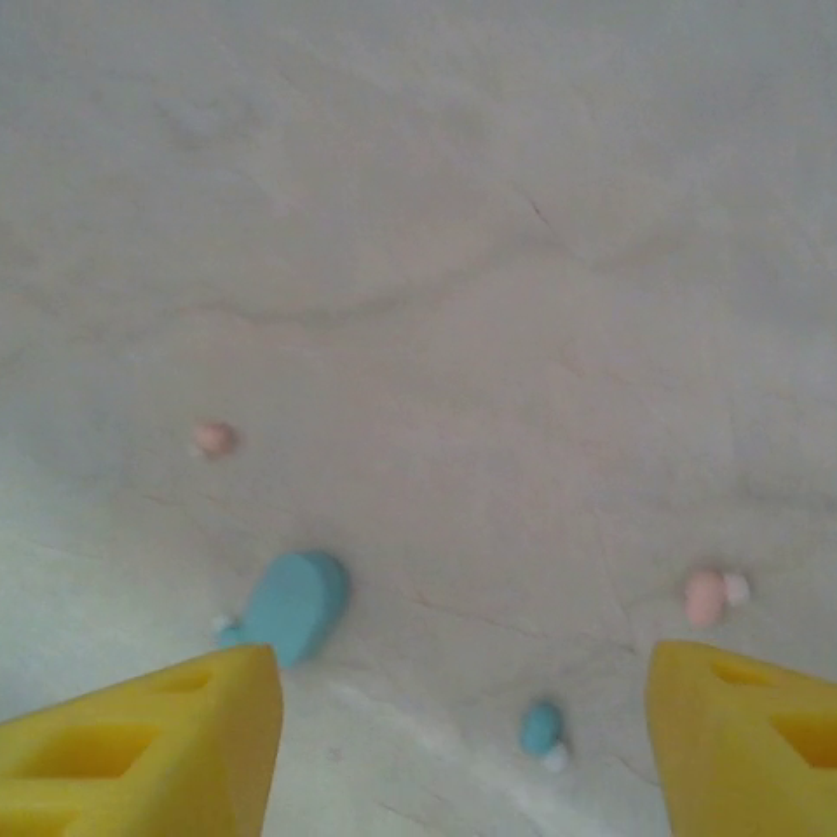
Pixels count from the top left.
- Which is nearer the left edge of the frame, the pale nub @ (225, 623) or the blue earbud @ (543, 729)?
(A) the pale nub (B) the blue earbud
- A
- If one sentence says the pale nub @ (225, 623) is not left of centre and another says the pale nub @ (225, 623) is not right of centre, which sentence is correct, the first or the second?
(A) the first (B) the second
- B
